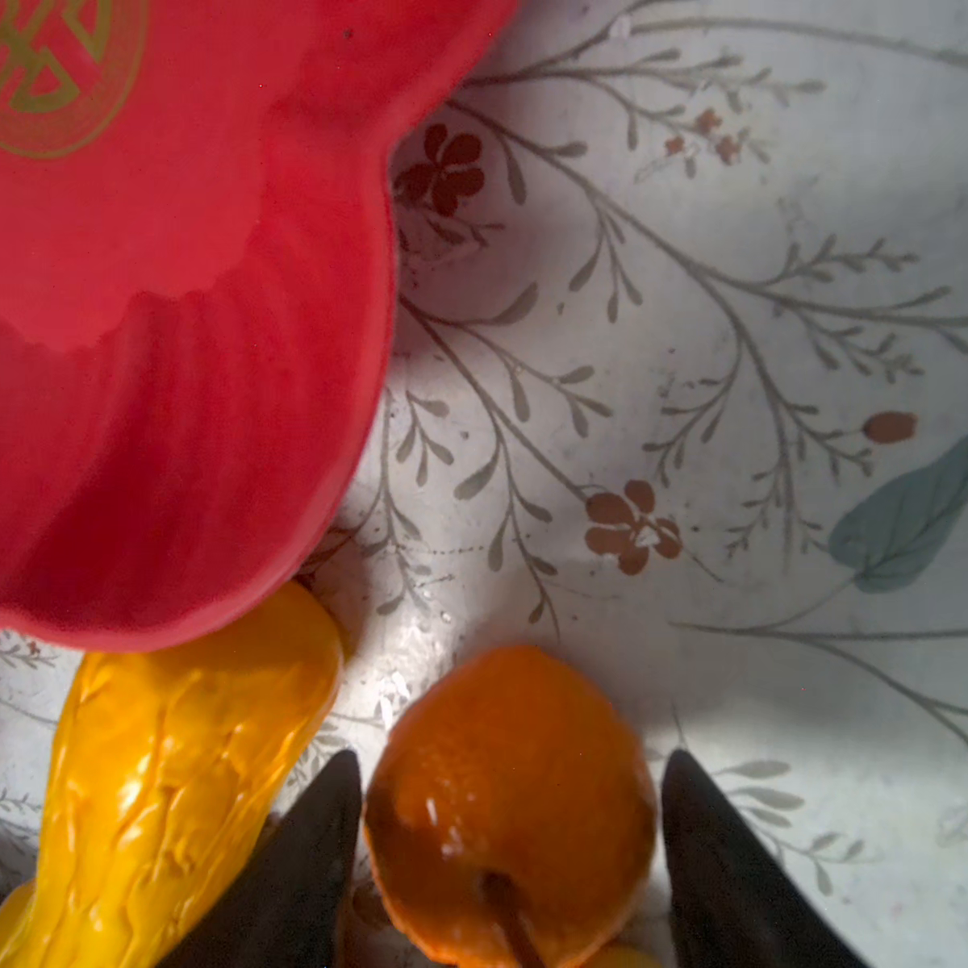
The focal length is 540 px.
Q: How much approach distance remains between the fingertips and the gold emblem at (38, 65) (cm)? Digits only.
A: 8.0
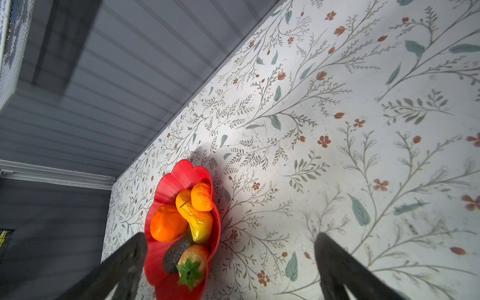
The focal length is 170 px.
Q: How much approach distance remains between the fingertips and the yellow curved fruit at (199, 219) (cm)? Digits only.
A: 15.9
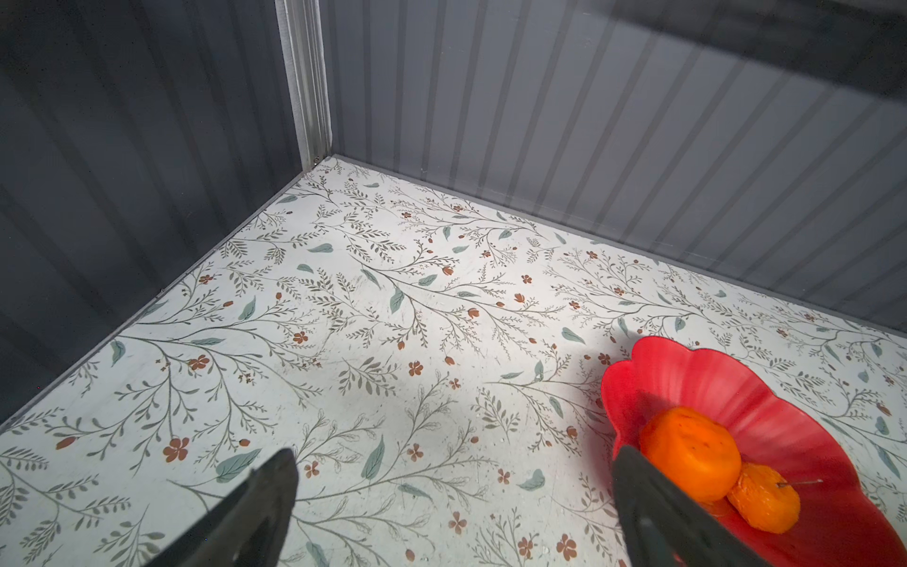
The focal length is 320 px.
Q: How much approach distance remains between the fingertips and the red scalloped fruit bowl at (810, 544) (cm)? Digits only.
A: 9.2
